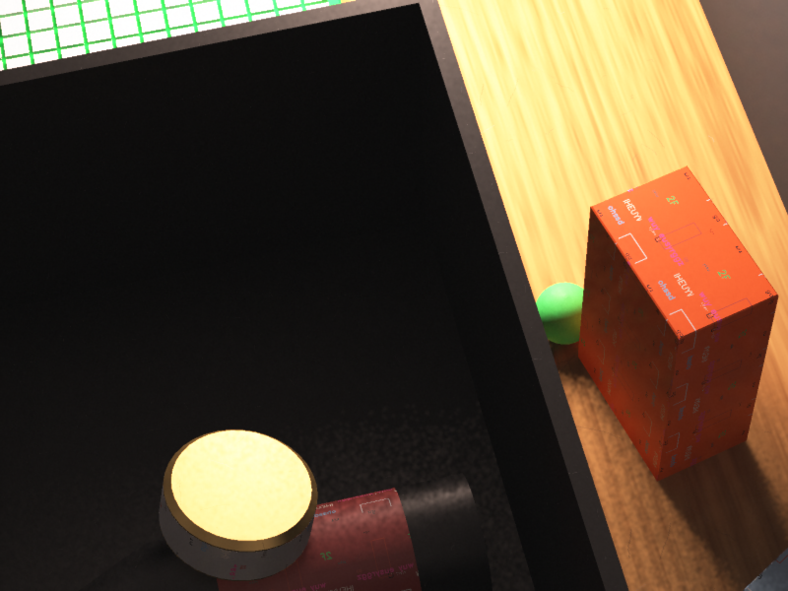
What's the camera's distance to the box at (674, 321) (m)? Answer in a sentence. I'd estimate 1.18 m.
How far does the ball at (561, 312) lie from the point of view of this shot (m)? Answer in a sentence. The ball at (561, 312) sits about 1.33 m away.
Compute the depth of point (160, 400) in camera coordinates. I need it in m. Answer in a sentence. I'd estimate 1.34 m.
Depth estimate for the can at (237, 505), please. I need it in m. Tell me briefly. 1.17 m.
